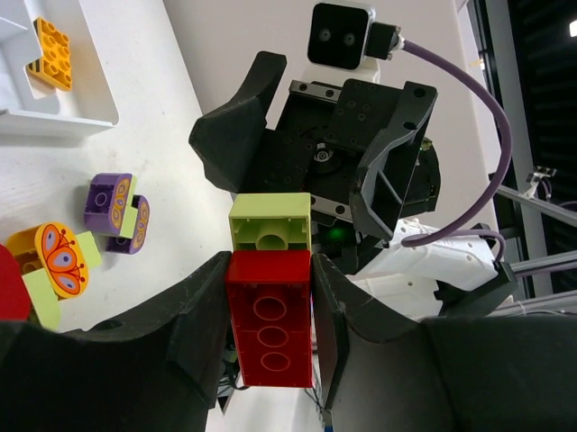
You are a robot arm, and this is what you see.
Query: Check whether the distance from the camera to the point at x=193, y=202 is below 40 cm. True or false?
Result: False.
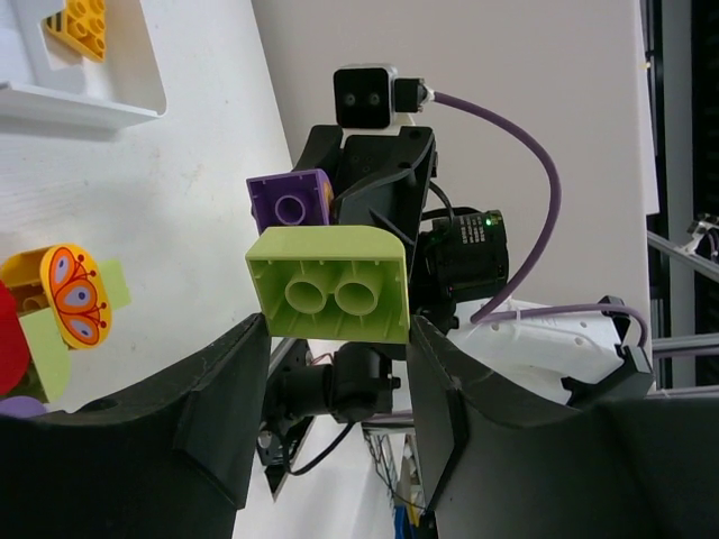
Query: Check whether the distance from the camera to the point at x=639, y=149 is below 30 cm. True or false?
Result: False.
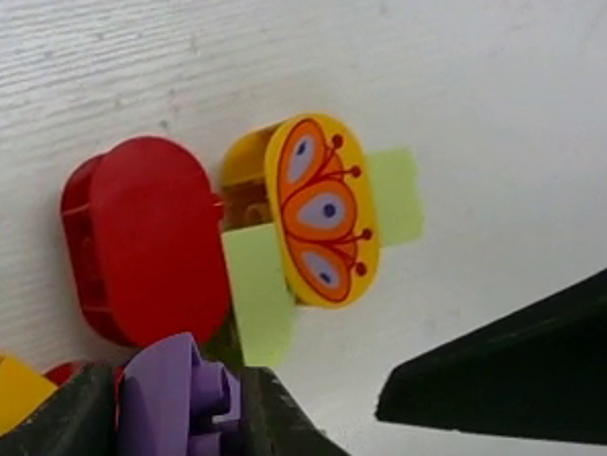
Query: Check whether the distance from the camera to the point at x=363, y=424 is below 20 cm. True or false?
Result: False.
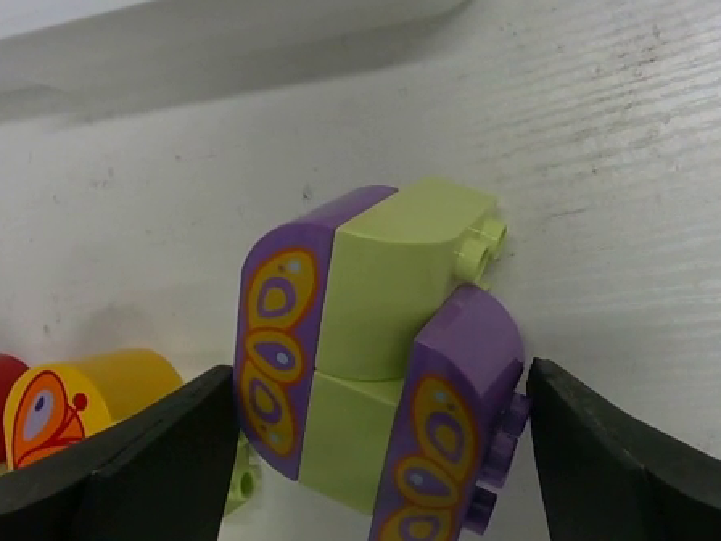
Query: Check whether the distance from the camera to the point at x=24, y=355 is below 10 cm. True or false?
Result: False.
